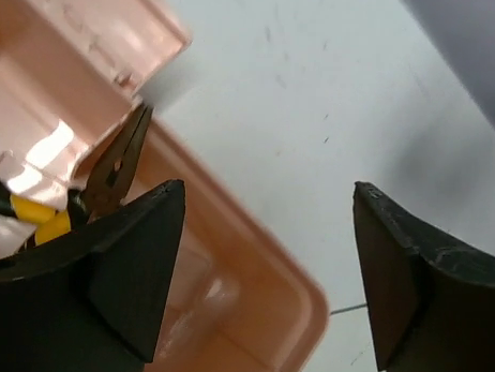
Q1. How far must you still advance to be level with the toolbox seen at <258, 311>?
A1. 11 millimetres.

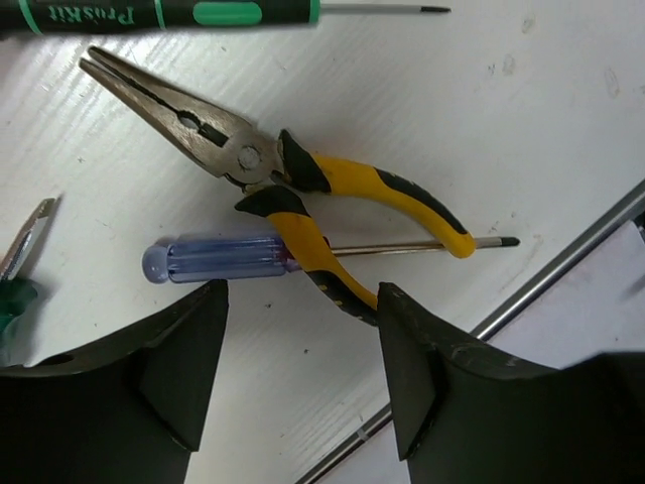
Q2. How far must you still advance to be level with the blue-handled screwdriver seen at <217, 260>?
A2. 13 millimetres.

